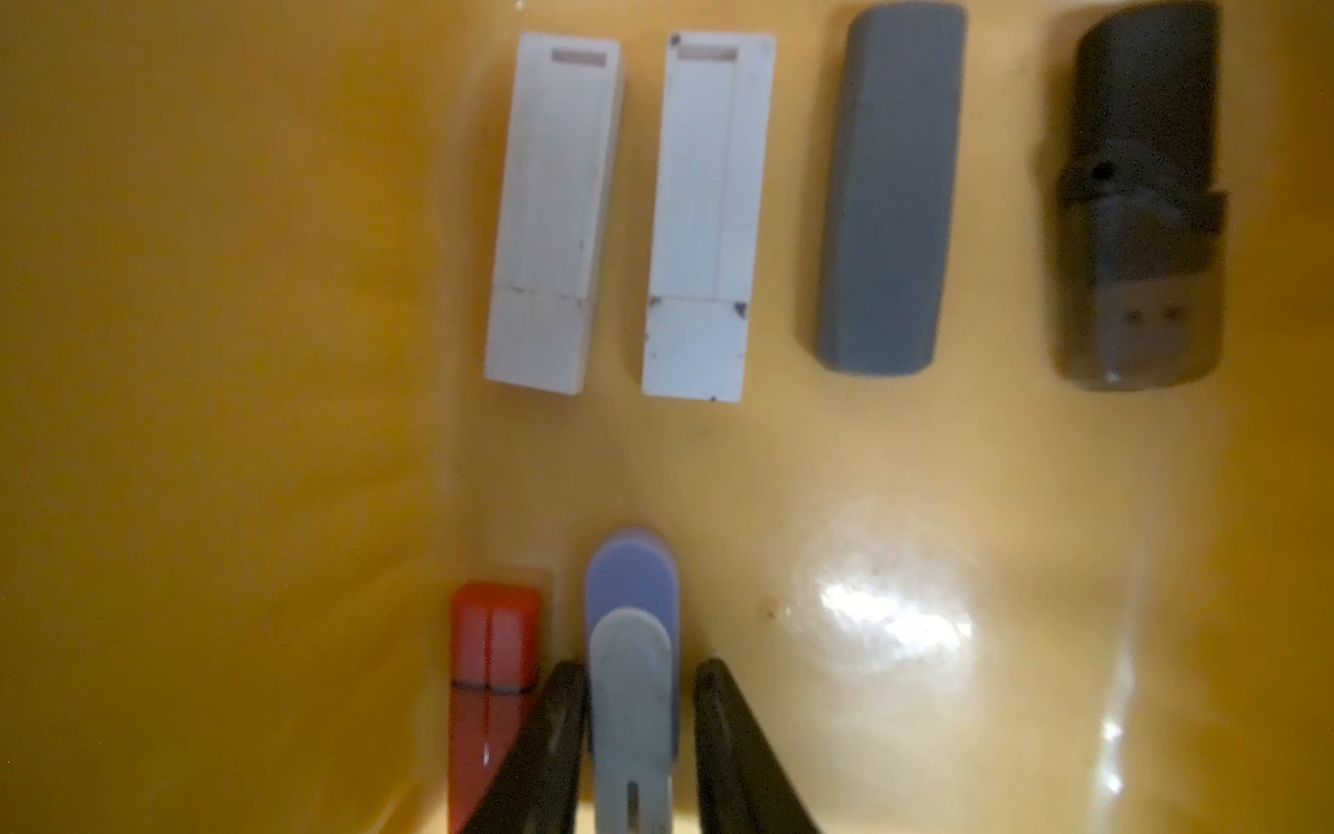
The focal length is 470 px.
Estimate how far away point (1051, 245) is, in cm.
8.1
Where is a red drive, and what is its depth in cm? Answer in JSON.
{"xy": [495, 635], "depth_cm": 9.1}
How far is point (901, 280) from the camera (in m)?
0.077
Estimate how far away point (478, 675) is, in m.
0.093
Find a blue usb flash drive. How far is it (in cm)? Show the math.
Location: (631, 578)
Edges: (590, 681), (679, 681)
Apparent span = 679 - 590 = 89 px
True span ~ 1.6 cm
Distance from the camera = focal length * true span / apparent span = 470 * 1.6 / 89 = 8.4 cm
